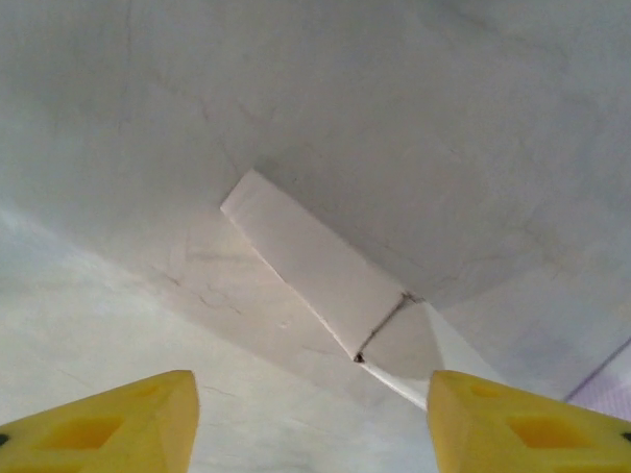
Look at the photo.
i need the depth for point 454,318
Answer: Somewhere near 0.389m.
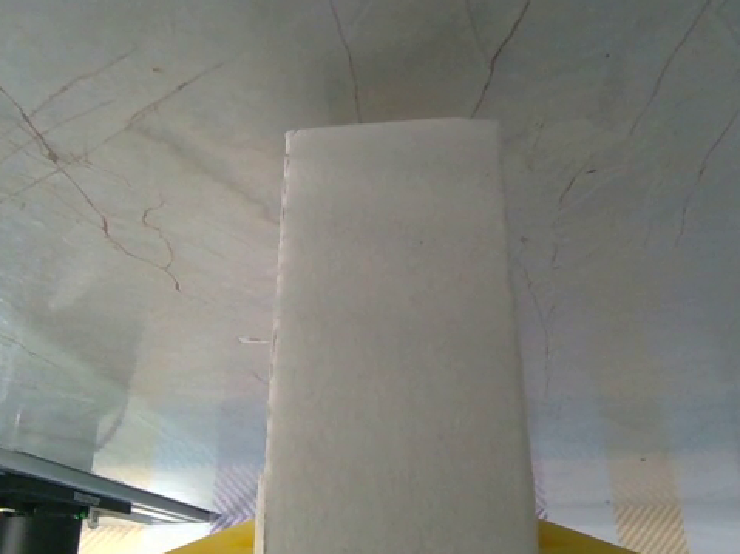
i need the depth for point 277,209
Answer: Somewhere near 0.117m.
